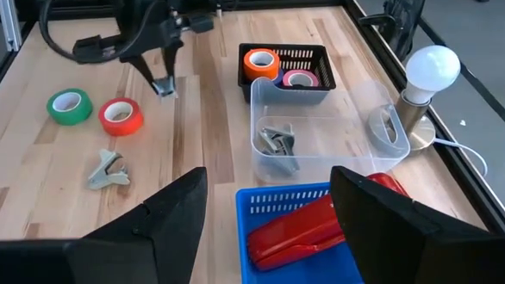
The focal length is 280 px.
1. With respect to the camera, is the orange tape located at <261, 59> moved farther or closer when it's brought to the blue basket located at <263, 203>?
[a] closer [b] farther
[a]
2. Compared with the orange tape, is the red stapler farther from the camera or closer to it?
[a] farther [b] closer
[b]
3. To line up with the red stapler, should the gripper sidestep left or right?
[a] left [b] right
[b]
